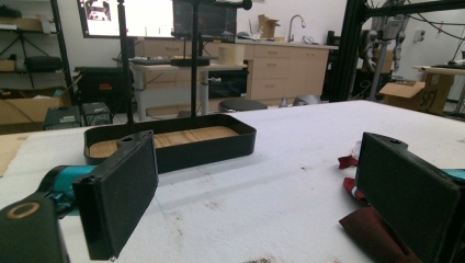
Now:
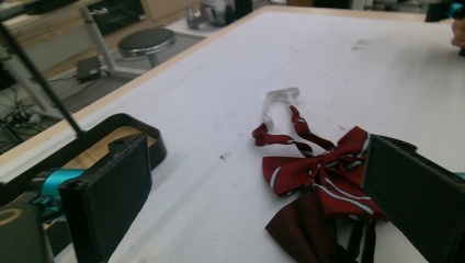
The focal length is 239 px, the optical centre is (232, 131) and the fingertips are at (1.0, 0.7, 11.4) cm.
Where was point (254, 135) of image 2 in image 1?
[340, 159]
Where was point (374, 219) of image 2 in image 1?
out of view
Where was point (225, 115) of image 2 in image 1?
[312, 146]
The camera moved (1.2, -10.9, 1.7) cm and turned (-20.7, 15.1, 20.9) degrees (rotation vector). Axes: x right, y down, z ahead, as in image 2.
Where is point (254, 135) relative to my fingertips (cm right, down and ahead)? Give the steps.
Same point in image 1: (340, 159)
Lens distortion: small
With the camera's turn undone = (340, 159) rotated by (20.7, -15.1, -20.9) degrees = (262, 45)
Parallax in y = 45 - 135 = -90 px
Pixels from centre = 45 - 131 = -86 px
Depth = (focal length · move down - pixels from centre · move ahead) / parallax = (239 · (-10.9) - (-86) · 1.7) / (-90) = (-2605.1 - (-146.2)) / (-90) = -2458.9 / (-90) = 27.3 cm
Right of the camera = (x - centre x) · depth / focal length = (254 - 232) · 27.3 / 239 = 2.5 cm
Down from the camera = (y - centre y) · depth / focal length = (135 - 131) · 27.3 / 239 = 0.5 cm
Offset = (right, down, depth) - fingertips = (2.5, 0.5, 27.3) - (1.0, 0.7, 11.4) = (1.5, -0.2, 15.9) cm
Between the fingers? no
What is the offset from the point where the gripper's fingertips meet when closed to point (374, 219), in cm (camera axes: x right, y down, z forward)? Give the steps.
Same point in image 1: out of view, so can't triangulate
Depth ≈ 18.6 cm
Right of the camera ≈ 11.2 cm
Down from the camera ≈ 7.0 cm
Offset = (right, down, depth) - fingertips = (11.2, 7.0, 18.6) - (1.0, 0.7, 11.4) = (10.2, 6.3, 7.2) cm
Between the fingers? no
